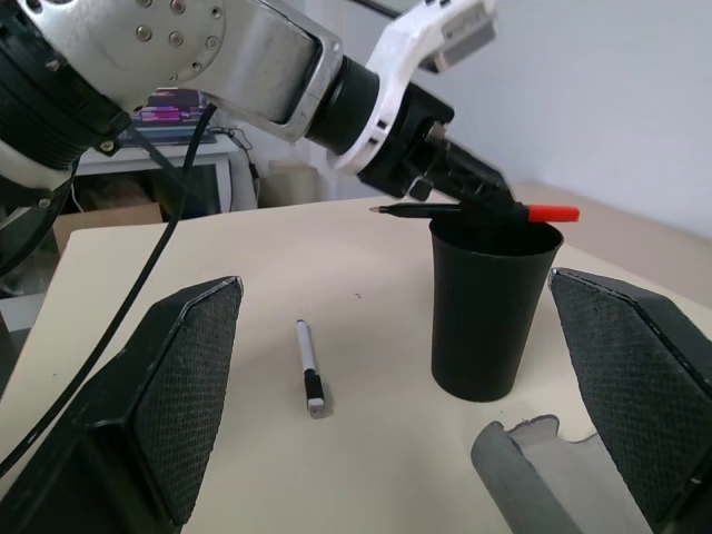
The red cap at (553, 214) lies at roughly twenty-seven centimetres from the camera.
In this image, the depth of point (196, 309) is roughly eight centimetres.
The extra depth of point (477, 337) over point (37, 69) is nine centimetres.
